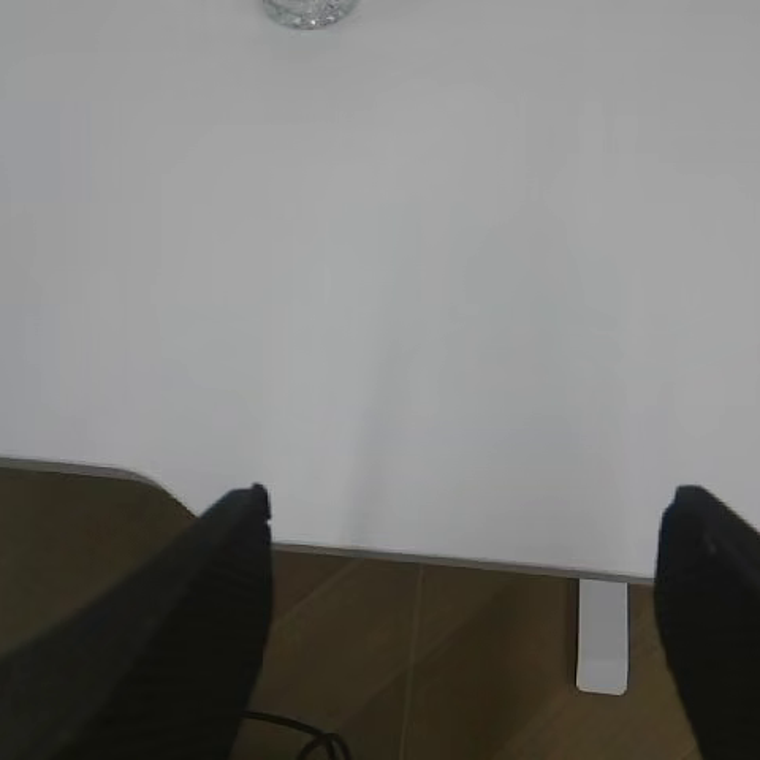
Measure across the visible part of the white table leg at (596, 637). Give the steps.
Real size ~ 7.0 cm
Opposite edges: (577, 637), (629, 637)
Apparent size = 629 - 577 = 52 px
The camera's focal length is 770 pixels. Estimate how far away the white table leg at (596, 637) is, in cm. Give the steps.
Depth = focal length * real size / apparent size = 770 * 7.0 / 52 = 103.7 cm
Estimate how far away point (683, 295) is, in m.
0.377
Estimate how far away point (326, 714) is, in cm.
100.9
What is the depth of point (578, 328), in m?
0.367
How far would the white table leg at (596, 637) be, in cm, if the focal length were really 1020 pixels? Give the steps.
Depth = focal length * real size / apparent size = 1020 * 7.0 / 52 = 137.3 cm
